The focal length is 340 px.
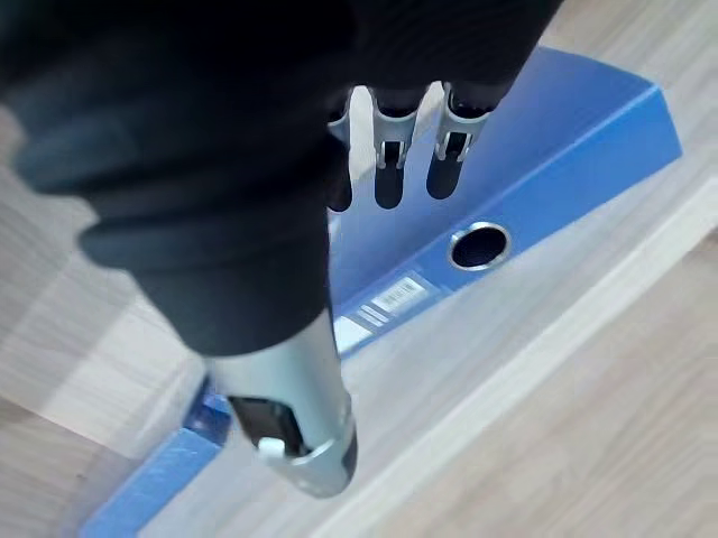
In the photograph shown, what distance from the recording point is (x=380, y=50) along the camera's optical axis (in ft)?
0.17

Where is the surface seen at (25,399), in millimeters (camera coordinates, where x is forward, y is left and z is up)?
(471, 447, -166)

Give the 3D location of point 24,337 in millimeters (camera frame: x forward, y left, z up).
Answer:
(442, 420, -75)

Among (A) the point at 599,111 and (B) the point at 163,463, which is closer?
(A) the point at 599,111

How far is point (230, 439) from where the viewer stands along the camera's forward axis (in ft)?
0.85

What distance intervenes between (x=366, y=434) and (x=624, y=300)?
11.8cm

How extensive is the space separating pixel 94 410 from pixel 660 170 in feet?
2.13

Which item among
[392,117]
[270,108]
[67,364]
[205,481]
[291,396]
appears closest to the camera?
[270,108]

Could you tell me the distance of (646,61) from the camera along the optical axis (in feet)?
0.52

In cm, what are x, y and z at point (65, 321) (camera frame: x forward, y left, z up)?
(44.7, 36.8, -5.4)

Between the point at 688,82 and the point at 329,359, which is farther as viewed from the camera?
the point at 688,82

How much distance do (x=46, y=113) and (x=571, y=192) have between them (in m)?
0.16

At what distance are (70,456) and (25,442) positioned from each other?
5.6 cm

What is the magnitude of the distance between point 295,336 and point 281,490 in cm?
15.5

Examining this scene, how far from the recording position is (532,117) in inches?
6.41

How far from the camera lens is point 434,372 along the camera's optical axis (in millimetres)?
149

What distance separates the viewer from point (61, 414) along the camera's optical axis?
1.600 ft

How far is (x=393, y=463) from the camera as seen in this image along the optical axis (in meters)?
0.14

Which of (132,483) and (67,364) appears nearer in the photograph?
(132,483)

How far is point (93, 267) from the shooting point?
0.42 metres

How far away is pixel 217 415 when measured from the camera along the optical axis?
278 mm

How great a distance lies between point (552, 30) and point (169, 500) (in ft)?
1.53

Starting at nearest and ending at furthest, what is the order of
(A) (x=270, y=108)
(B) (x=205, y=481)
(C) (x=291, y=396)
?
(A) (x=270, y=108), (C) (x=291, y=396), (B) (x=205, y=481)
